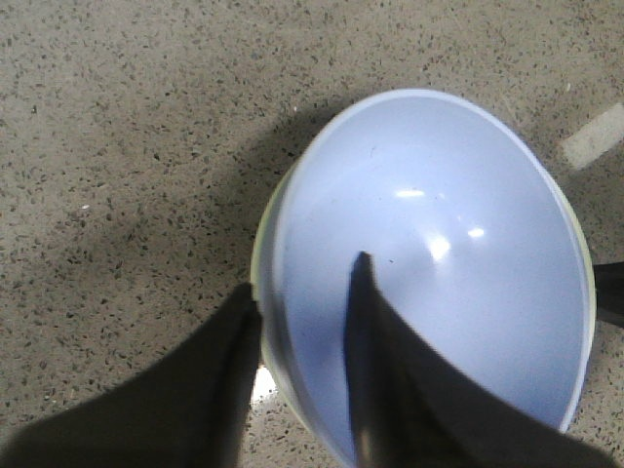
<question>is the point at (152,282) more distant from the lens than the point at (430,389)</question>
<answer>Yes.</answer>
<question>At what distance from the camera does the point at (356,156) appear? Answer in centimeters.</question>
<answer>17.8</answer>
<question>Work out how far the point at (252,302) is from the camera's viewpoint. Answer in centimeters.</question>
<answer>10.0</answer>
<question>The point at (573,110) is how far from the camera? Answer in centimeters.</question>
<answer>26.6</answer>
